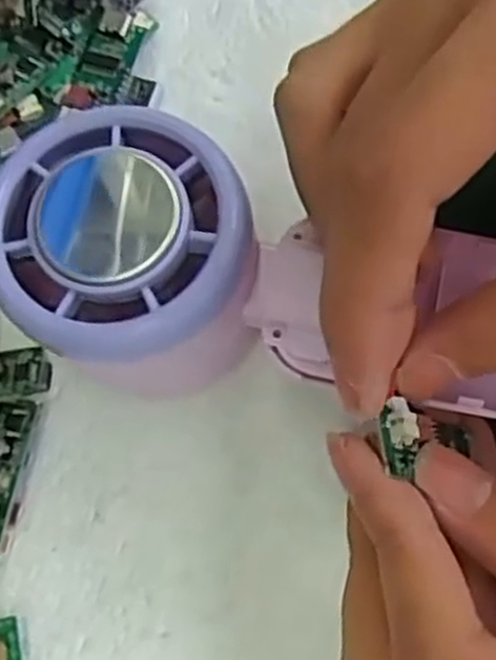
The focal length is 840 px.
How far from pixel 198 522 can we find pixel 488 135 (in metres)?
0.122

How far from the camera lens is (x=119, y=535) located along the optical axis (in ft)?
0.712

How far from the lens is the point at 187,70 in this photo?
25.3 centimetres

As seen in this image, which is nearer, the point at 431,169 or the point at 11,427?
the point at 431,169

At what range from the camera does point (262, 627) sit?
20.7 centimetres

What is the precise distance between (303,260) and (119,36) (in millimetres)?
96

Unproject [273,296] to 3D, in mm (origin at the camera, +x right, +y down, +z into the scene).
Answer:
(6, -8, 194)

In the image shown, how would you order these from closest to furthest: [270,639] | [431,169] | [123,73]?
[431,169] < [270,639] < [123,73]

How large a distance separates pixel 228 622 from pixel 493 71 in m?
0.141

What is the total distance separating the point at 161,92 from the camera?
0.816 ft

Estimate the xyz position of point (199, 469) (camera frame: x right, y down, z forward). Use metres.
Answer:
(-0.011, 0.035, 0.221)

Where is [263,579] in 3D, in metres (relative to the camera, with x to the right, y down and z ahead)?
(0.005, 0.060, 0.210)

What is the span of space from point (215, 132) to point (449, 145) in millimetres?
115

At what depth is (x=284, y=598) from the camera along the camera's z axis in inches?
8.21

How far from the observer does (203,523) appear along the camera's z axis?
0.216 meters

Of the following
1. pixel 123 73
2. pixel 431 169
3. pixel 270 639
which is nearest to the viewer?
pixel 431 169

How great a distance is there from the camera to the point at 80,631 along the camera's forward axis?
21.2 cm

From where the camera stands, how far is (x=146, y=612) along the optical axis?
21.2 cm

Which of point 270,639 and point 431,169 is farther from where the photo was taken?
point 270,639

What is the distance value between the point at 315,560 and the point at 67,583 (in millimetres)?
60

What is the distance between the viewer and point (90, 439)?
0.224 meters
